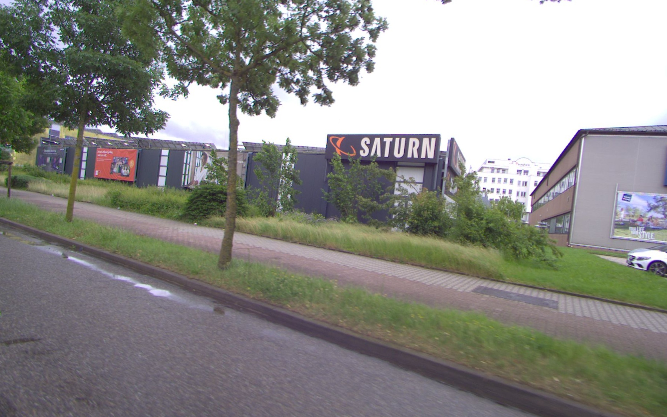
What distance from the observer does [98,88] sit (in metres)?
11.8

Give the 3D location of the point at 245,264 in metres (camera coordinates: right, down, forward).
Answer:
(-1.77, 1.08, 7.39)

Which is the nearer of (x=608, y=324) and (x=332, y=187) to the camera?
(x=608, y=324)

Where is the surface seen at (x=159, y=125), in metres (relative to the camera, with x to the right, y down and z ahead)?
(-6.18, -2.82, 13.30)

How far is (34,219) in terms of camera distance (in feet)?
36.1

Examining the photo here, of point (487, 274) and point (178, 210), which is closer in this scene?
point (487, 274)

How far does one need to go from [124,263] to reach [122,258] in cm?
19

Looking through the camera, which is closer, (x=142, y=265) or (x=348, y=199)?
(x=142, y=265)

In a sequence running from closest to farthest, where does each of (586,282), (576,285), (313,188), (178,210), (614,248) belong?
(576,285)
(586,282)
(178,210)
(313,188)
(614,248)

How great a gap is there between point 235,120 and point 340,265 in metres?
4.54

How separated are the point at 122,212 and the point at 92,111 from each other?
720 centimetres

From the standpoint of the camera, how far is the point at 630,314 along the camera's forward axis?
738 cm

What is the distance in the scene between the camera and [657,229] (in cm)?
2937

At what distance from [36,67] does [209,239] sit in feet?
21.1

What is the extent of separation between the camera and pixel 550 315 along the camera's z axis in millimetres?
6635

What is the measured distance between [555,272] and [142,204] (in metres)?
19.2

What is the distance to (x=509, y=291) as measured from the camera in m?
8.67

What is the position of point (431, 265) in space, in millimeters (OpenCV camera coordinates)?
(2928, 1659, 10859)

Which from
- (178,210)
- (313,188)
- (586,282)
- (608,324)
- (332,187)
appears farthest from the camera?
(313,188)

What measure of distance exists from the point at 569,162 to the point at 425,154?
2465 cm

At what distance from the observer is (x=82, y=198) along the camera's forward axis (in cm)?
2322

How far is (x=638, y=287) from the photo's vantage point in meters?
9.95

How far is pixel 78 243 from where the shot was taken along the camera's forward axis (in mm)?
8800
